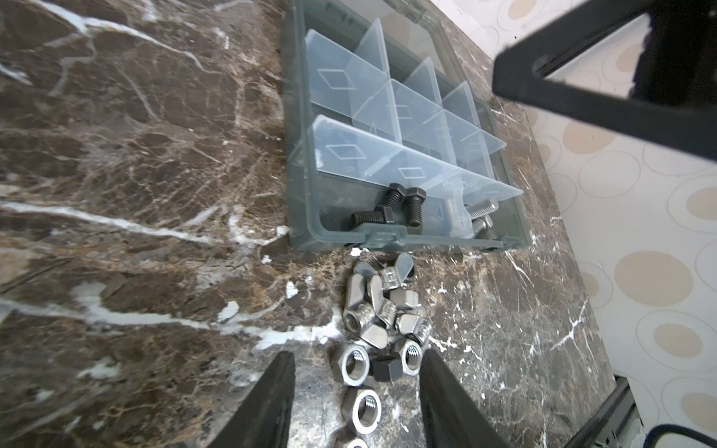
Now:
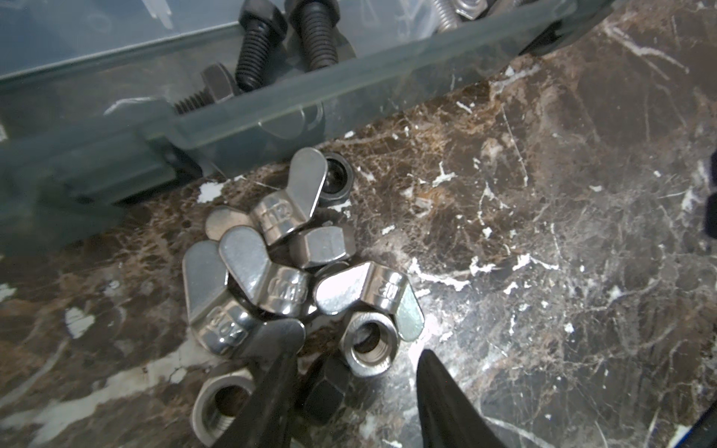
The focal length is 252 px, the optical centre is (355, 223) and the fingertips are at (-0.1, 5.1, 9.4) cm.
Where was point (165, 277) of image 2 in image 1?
[330, 285]
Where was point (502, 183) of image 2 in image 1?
[463, 304]
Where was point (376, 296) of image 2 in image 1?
[419, 335]
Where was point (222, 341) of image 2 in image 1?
[363, 325]
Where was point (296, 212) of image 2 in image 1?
[398, 279]
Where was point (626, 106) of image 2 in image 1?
[511, 291]
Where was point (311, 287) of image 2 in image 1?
[397, 317]
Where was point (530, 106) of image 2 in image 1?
[476, 273]
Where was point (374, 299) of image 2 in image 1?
[418, 335]
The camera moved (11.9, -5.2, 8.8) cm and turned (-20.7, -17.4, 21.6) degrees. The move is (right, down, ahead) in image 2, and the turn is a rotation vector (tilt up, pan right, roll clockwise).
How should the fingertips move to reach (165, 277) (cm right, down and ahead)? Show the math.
In image 1: (330, 285)
Lens distortion: small
With the camera's turn undone = (330, 285) rotated by (20.7, 17.4, -21.6) degrees = (414, 185)
Shift in x = 414 - 165 = 249 px
Pixels from centre = 414 - 355 = 59 px
Depth = (focal length * move right - pixels from centre * move ahead) / shift = (252 * 11.9 - 59 * 8.8) / 249 = (2998.8 - 519.2) / 249 = 2479.6 / 249 = 10.0 cm
Right of the camera = (x - centre x) * depth / focal length = (165 - 355) * 10.0 / 252 = -7.5 cm
Down from the camera = (y - centre y) * depth / focal length = (277 - 223) * 10.0 / 252 = 2.1 cm
Offset = (right, down, depth) - fingertips = (-7.5, 2.1, 10.0) - (-0.1, 5.1, 9.4) = (-7.4, -3.0, 0.6) cm
Would closing now pinch that exact spot? no
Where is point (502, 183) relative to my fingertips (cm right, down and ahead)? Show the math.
In image 1: (463, 304)
Lens distortion: small
With the camera's turn undone = (463, 304) rotated by (20.7, 17.4, -21.6) degrees = (576, 149)
Shift in x = 576 - 502 = 74 px
Pixels from centre = 576 - 355 = 221 px
Depth = (focal length * move right - pixels from centre * move ahead) / shift = (252 * 11.9 - 221 * 8.8) / 74 = (2998.8 - 1944.8) / 74 = 1054 / 74 = 14.2 cm
Right of the camera: about 8.2 cm
Down from the camera: about -2.1 cm
Offset = (right, down, depth) - fingertips = (8.2, -2.1, 14.2) - (-0.1, 5.1, 9.4) = (8.3, -7.2, 4.8) cm
Would closing now pinch that exact spot? no
